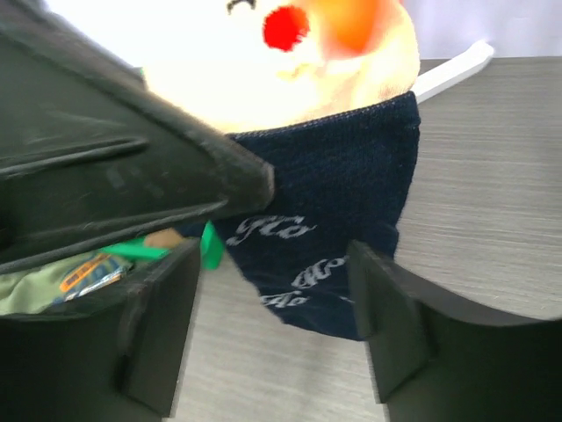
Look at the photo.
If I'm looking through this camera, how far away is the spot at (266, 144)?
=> ~3.9 in.
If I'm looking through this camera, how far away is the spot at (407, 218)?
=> ~15.8 in.
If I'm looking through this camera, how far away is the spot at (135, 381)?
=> ~3.4 in.
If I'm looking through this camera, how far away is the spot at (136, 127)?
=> ~3.5 in.
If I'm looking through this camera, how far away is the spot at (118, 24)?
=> ~24.9 in.
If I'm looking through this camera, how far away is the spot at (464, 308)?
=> ~3.1 in.
